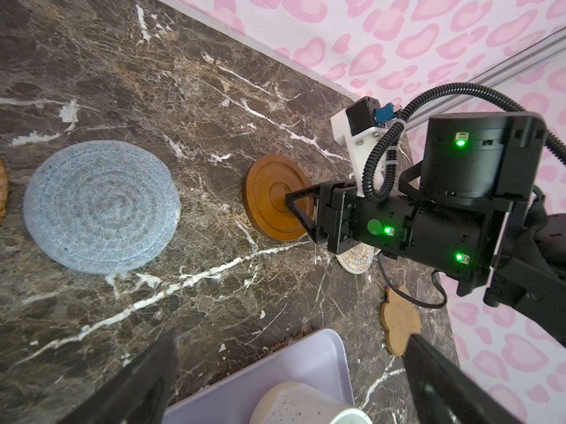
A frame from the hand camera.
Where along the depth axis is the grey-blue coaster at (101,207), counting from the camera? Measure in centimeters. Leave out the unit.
19.9
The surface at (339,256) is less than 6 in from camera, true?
no
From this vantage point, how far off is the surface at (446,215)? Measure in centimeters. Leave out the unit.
19.2
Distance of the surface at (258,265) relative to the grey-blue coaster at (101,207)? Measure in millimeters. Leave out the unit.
157
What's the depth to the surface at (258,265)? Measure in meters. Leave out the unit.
0.279
